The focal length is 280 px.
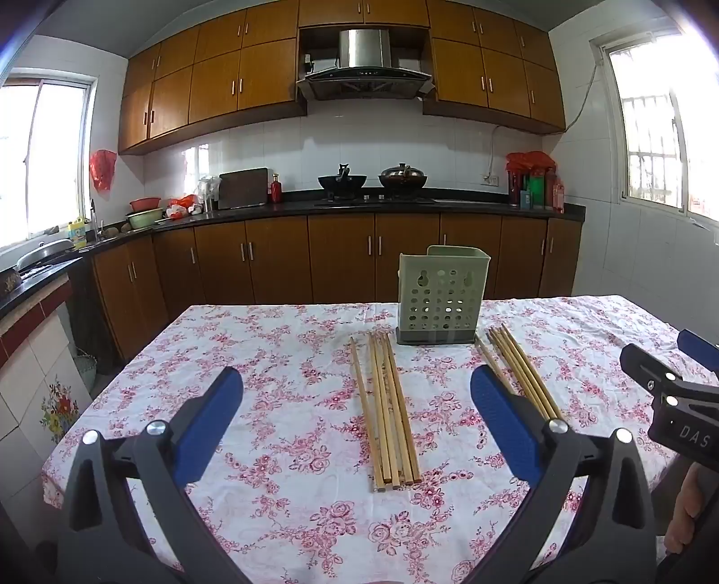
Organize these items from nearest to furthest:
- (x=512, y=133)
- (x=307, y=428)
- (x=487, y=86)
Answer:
(x=307, y=428) < (x=487, y=86) < (x=512, y=133)

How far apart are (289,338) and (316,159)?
5.981 ft

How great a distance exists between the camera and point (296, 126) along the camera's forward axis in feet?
5.91

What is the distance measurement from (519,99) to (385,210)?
1383mm

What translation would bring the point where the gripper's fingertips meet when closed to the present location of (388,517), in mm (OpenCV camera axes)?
(25, 147, 38)

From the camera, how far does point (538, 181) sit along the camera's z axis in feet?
5.54

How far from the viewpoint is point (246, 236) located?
1531 mm

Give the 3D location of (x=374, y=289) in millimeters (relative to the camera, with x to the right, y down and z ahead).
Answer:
(100, -25, 1657)

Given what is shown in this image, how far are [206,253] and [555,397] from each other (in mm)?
1814

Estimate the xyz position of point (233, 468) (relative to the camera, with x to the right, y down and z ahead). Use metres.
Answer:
(-0.119, 0.169, 0.207)

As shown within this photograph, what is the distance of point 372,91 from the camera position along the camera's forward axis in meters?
1.57

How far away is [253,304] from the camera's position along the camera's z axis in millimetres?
1684

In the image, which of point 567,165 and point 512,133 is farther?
point 512,133

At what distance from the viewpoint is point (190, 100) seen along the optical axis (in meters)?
1.35

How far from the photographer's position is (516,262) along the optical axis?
159.6 cm

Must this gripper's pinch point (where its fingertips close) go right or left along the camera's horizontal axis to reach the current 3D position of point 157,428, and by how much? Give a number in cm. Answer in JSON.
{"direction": "left", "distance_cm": 6.3}

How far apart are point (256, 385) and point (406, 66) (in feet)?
7.72

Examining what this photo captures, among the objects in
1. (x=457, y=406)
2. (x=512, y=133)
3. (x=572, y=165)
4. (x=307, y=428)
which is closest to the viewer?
(x=307, y=428)

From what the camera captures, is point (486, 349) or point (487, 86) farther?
point (487, 86)

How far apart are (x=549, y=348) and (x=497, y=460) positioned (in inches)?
10.44

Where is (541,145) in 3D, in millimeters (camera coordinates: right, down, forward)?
(1632, -1313, 1795)

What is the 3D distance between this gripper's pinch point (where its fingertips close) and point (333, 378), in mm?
233

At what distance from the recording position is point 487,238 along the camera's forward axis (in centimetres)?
154.5

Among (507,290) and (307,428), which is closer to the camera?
(307,428)

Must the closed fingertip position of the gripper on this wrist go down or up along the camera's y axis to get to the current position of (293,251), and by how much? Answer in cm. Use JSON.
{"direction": "up", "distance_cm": 27.9}

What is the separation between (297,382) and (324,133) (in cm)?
199.8

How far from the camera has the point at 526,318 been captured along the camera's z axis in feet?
1.60
